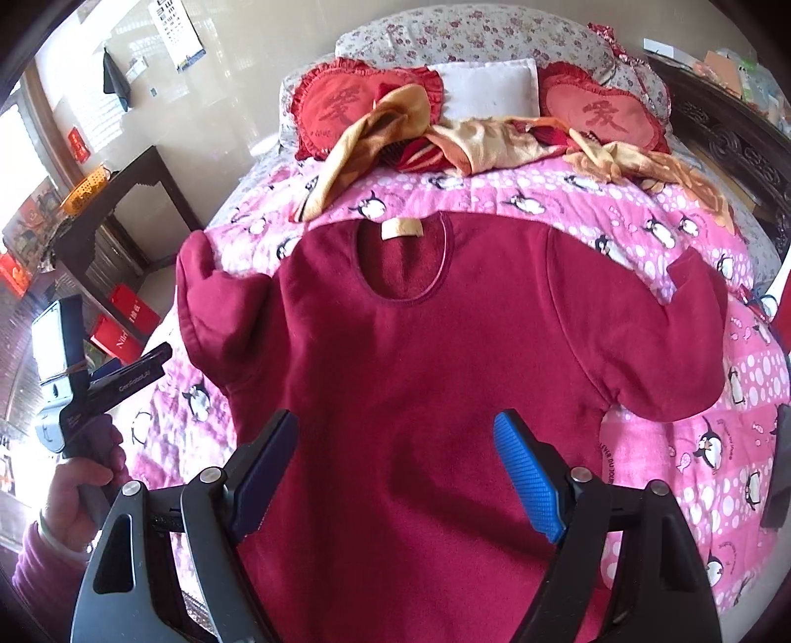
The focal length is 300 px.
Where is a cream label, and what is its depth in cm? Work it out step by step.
Location: (402, 229)
Opposite edges: (380, 230), (422, 226)
Size in the image = sqrt((422 - 380)^2 + (230 - 226)^2) = 42 px
True size ≈ 4.6 cm
Distance from the camera = focal length * true size / size in the image = 300 * 4.6 / 42 = 32.9 cm
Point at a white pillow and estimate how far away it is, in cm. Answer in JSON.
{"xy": [490, 84], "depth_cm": 55.8}
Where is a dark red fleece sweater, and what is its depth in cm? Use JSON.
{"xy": [411, 346], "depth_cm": 28.0}
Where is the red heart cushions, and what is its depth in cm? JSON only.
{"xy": [336, 109], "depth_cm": 63.4}
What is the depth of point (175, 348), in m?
0.333
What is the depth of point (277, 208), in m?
0.423
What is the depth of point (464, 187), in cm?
35.7
